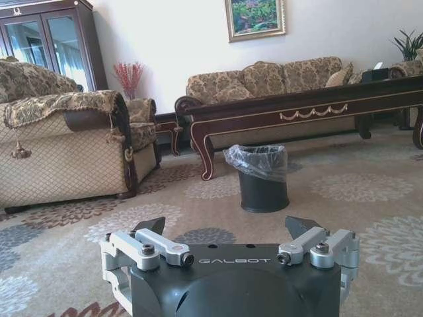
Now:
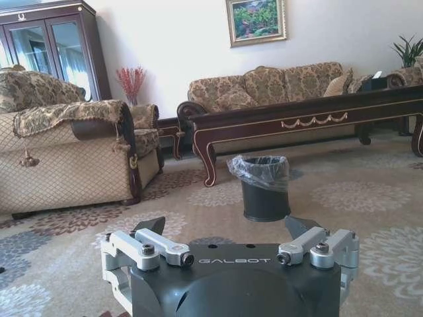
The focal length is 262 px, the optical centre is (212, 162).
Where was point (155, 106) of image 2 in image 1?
[152, 100]
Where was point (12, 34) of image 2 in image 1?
[8, 28]
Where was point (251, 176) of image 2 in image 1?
[248, 165]
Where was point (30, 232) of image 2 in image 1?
[22, 225]
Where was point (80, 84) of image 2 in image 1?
[77, 79]
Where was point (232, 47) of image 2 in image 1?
[230, 42]
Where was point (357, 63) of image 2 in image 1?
[357, 57]
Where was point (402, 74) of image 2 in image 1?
[403, 68]
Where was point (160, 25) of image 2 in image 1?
[157, 20]
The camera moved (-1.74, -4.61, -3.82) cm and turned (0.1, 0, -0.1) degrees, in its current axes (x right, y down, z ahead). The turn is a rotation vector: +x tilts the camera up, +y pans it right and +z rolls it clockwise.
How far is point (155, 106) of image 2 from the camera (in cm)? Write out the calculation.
Match in image 1: (152, 100)
Lens distortion: small
Corrected for the turn = (152, 100) rotated by (-0.1, 0, 0.1) degrees = (152, 100)
Shift in y = 100 − 106 = -6 px, too small to triangulate
Estimated depth ≈ 247.2 cm
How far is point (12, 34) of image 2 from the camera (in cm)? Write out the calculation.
Match in image 1: (8, 28)
Lens distortion: small
Corrected for the turn = (8, 28) rotated by (-0.1, 0, 0.1) degrees = (8, 28)
Shift in y = 28 − 34 = -6 px, too small to triangulate
Estimated depth ≈ 324.4 cm
